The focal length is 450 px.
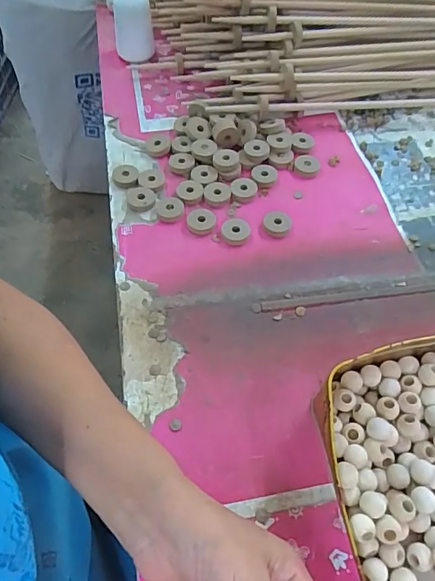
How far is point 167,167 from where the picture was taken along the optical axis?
0.622 meters

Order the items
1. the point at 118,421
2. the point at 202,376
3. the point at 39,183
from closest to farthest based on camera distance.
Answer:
the point at 118,421
the point at 202,376
the point at 39,183

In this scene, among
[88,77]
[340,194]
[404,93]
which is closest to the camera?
[340,194]

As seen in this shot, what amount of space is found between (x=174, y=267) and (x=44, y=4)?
0.743 metres

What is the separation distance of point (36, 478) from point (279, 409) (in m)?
0.219

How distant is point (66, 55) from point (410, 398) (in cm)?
102.5

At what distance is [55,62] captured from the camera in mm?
1058

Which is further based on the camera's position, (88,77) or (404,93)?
(88,77)

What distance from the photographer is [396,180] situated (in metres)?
0.599

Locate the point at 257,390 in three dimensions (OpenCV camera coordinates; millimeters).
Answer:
(38, 97, 432)

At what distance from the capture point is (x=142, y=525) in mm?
276

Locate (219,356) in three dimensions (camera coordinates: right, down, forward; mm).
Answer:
(2, 67, 454)

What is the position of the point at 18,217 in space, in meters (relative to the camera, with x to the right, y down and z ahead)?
(-0.648, -0.238, 1.453)

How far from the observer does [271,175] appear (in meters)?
0.598

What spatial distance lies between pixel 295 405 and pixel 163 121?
18.73 inches

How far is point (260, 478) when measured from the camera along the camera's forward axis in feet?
1.275

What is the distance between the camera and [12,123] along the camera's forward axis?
167.9 centimetres

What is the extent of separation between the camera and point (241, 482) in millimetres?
385

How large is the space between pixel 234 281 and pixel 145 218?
0.148 metres

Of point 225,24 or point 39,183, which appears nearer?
point 225,24

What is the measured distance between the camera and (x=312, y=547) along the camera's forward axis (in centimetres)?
36.0

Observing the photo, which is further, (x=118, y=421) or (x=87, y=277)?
(x=87, y=277)

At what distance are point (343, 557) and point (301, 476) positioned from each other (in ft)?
0.220
